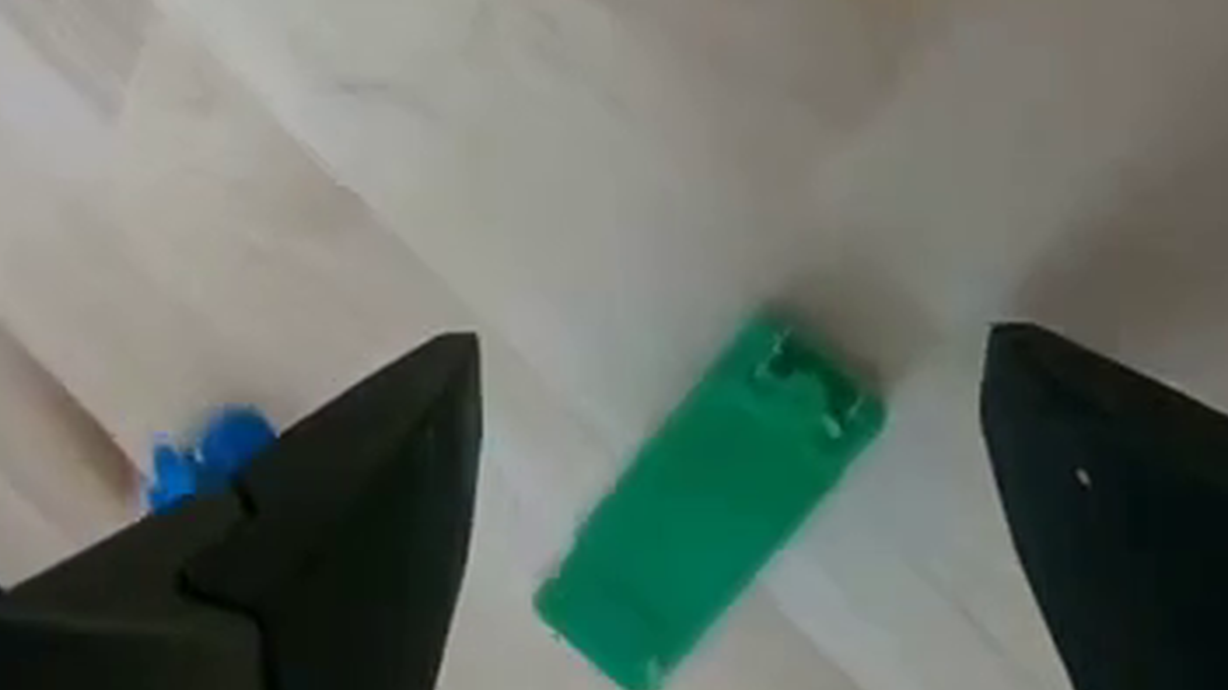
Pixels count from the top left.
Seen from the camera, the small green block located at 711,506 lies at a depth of 11.7 centimeters.
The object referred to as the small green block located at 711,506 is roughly 4.1 centimeters long.
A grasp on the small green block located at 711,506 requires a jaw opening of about 1.7 centimeters.
